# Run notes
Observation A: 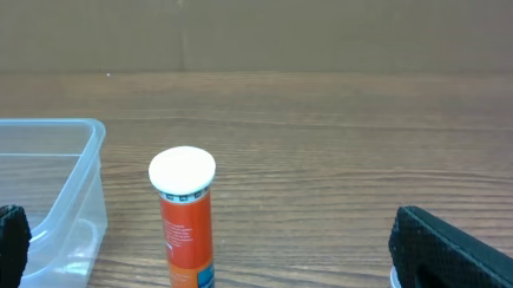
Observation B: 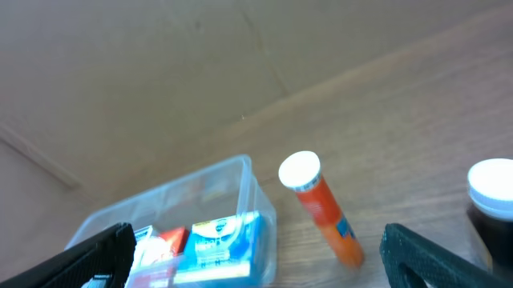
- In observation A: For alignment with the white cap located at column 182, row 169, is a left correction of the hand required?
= yes
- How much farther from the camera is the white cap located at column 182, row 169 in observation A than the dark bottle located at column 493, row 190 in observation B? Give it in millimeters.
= 51
